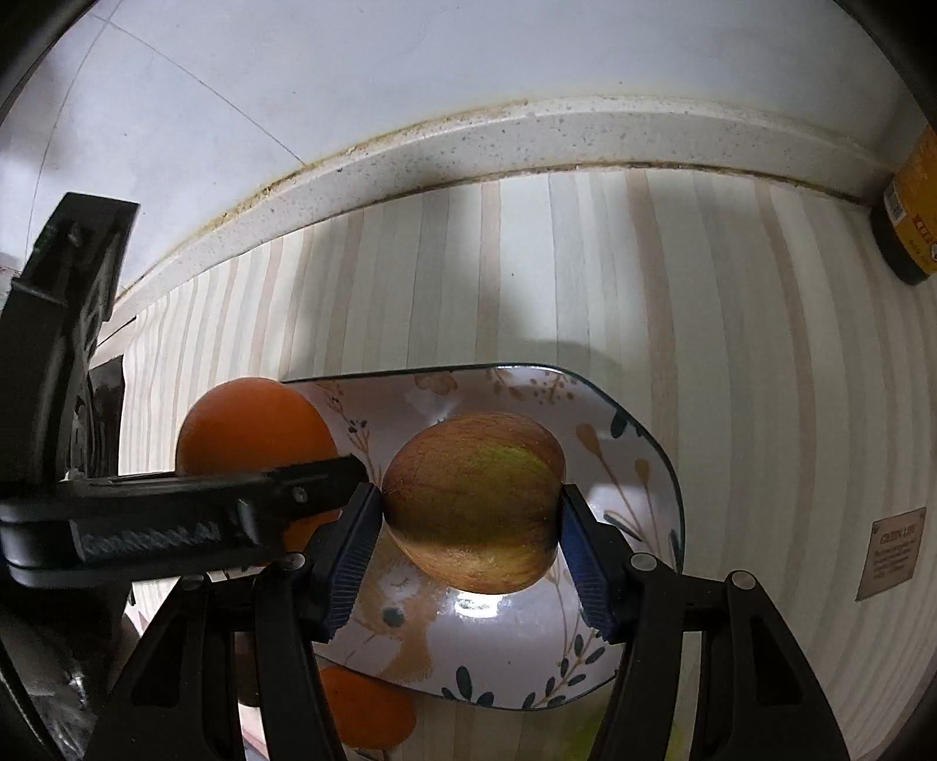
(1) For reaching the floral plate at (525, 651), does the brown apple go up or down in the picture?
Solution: Down
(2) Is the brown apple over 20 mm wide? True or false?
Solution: True
